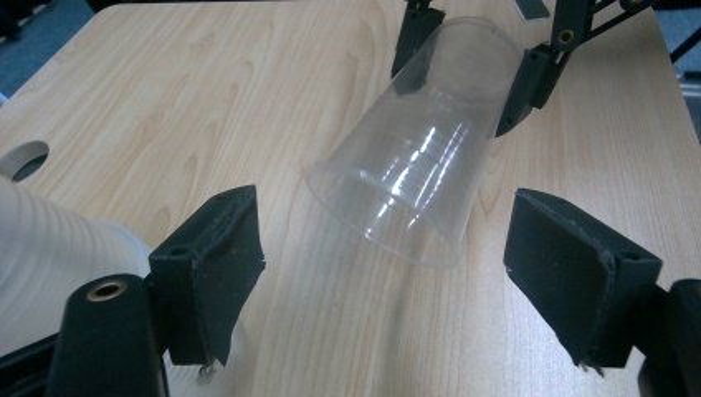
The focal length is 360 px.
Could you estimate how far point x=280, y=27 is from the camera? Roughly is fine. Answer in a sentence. Point x=280, y=27 sits about 37 centimeters away.
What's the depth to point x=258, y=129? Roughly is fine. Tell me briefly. Around 29 centimeters.
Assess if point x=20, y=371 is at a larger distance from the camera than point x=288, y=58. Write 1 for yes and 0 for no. 0
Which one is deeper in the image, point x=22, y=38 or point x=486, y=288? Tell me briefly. Probably point x=22, y=38.
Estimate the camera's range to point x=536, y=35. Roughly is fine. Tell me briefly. 31 centimeters or so.
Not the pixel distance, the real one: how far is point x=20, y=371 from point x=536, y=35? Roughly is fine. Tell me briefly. Somewhere around 37 centimeters.
